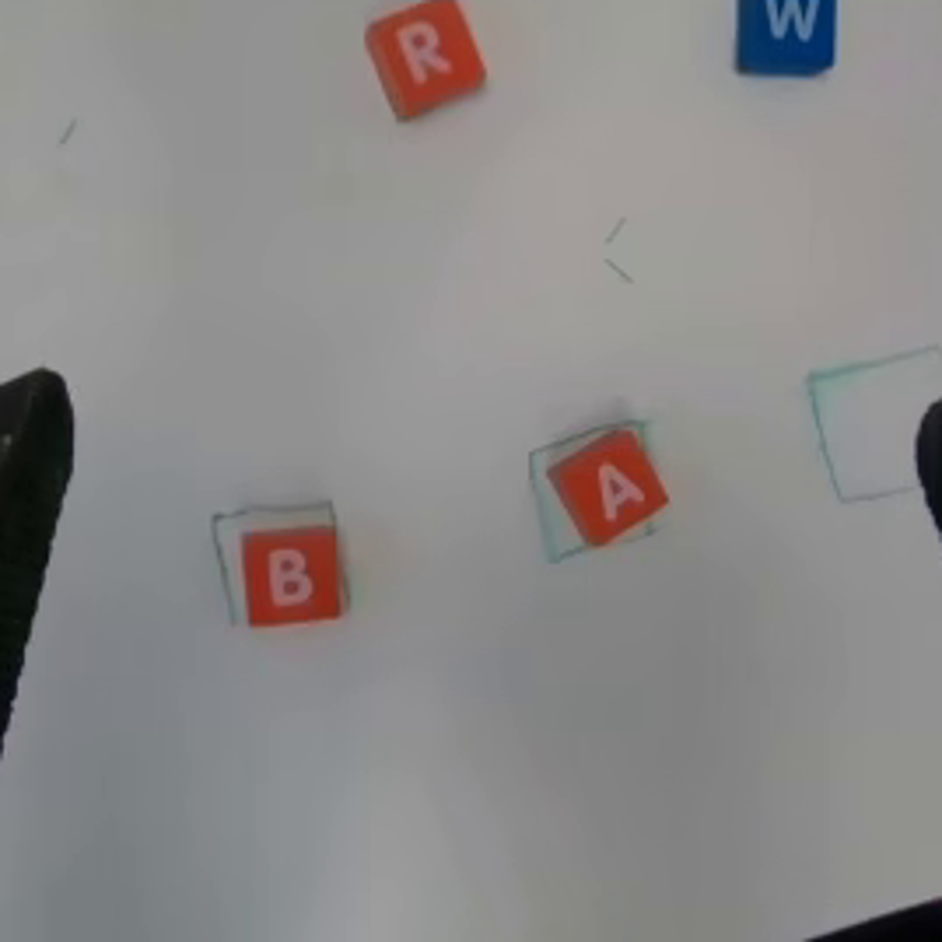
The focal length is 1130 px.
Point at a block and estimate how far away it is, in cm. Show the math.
Location: (425, 50)
Endpoints: (378, 76), (472, 36)
Span in pixels = sqrt((472 - 378)^2 + (76 - 36)^2) = 102 px
Actual span ≈ 3.3 cm
Depth = focal length * actual span / span in pixels = 1130 * 3.3 / 102 = 36.6 cm
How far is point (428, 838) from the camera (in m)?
0.394
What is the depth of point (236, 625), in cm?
37.8
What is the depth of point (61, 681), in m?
0.369
